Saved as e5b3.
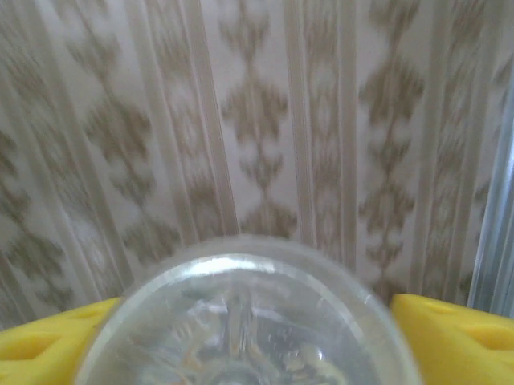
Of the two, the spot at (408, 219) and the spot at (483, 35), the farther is the spot at (408, 219).
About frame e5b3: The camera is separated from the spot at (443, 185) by 0.366 metres.
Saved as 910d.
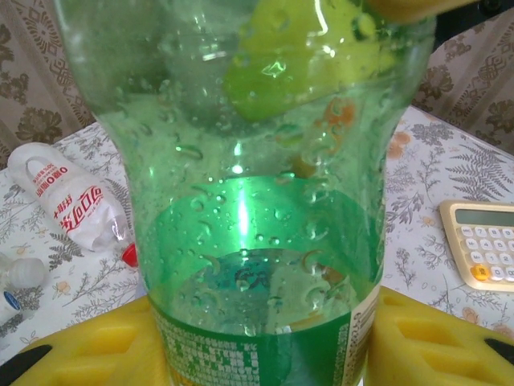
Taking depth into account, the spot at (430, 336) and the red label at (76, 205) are 0.413 metres apart.
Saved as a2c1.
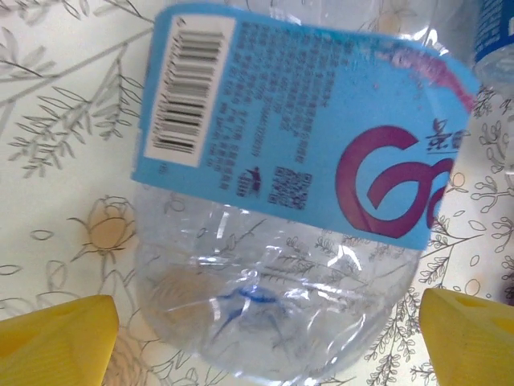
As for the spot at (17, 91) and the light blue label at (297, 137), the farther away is the spot at (17, 91).
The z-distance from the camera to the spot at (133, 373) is 0.117 metres.
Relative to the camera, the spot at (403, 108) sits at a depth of 0.075 metres.
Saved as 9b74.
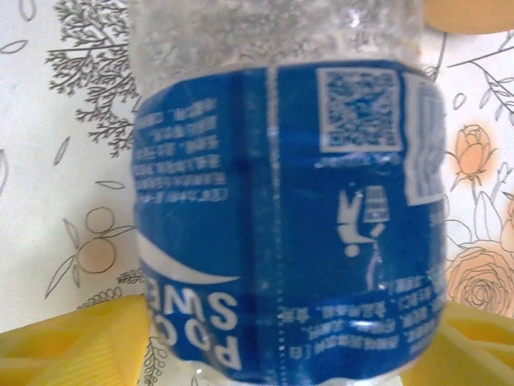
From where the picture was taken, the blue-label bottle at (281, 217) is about 0.049 metres away.
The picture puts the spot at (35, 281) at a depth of 0.093 metres.
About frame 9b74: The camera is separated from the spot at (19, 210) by 0.091 metres.
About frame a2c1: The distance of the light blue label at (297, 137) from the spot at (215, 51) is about 0.029 metres.
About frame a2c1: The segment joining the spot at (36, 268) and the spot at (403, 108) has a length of 0.124 metres.
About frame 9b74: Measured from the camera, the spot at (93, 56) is 0.094 metres away.
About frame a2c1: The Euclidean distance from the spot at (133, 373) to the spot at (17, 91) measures 0.106 metres.
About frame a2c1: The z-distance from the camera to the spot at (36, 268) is 0.105 metres.
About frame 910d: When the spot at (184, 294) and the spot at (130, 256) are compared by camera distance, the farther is the spot at (130, 256).
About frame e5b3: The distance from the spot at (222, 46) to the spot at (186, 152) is 0.111 metres.
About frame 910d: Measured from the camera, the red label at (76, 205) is 0.386 metres away.
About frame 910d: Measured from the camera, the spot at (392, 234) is 0.433 metres away.
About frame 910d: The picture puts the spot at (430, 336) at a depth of 0.070 metres.
